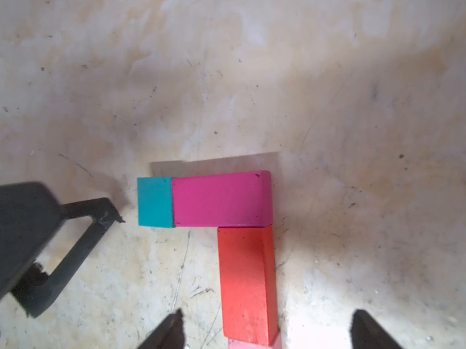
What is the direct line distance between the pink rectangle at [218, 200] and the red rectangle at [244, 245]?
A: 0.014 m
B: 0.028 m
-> B: 0.028 m
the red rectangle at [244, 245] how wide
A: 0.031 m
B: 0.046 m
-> A: 0.031 m
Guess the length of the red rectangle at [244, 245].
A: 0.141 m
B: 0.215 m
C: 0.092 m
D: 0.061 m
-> D: 0.061 m
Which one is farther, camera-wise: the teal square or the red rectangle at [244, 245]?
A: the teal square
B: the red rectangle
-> A: the teal square
